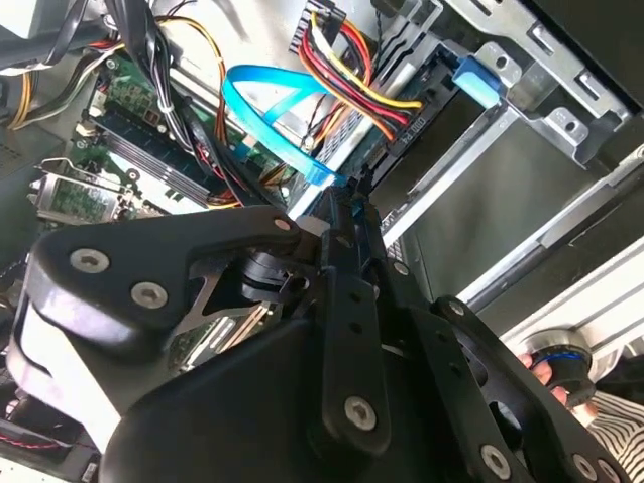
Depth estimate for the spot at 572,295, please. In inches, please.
Looks like 15.3 in.
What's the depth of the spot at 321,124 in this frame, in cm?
It's 23.9 cm away.
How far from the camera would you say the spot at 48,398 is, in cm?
Somewhere near 7.5 cm.
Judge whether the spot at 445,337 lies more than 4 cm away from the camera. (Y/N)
Y
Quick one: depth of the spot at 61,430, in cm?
Approximately 29.6 cm.
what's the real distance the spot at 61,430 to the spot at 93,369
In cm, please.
I'd say 30.7 cm.
